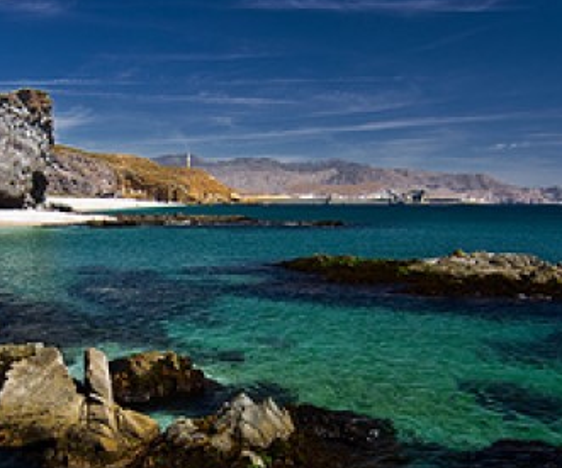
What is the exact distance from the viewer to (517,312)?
34094 mm

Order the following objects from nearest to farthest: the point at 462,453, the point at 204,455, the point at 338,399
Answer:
the point at 204,455 < the point at 462,453 < the point at 338,399

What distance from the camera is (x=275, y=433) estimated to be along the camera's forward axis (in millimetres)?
13383

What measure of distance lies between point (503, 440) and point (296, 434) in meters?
5.54

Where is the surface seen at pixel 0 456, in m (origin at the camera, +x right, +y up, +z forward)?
(-6.39, -5.10, 13.31)

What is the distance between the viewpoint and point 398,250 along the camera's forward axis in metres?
76.8

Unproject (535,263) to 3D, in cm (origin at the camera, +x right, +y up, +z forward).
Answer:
(1729, -233, 4752)

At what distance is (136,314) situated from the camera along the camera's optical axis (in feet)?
103

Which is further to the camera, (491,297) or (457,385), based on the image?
(491,297)

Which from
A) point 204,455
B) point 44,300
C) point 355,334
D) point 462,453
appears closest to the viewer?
point 204,455

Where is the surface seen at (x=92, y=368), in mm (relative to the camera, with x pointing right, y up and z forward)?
(-4479, -3213, 14437)

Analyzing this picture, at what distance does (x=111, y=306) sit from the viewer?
110 ft

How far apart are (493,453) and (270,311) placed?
1896cm

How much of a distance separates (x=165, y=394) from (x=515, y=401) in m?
10.1

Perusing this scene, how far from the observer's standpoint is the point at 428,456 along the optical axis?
1461cm

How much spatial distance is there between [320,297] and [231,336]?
11.5m

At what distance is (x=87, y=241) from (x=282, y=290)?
42.0m

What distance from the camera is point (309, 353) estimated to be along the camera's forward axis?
24062mm

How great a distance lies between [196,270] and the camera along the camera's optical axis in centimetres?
5188

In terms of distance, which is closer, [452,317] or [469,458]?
[469,458]

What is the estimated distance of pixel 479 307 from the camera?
117 feet

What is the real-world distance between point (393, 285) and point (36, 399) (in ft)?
101

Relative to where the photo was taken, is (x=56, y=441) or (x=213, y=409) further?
(x=213, y=409)
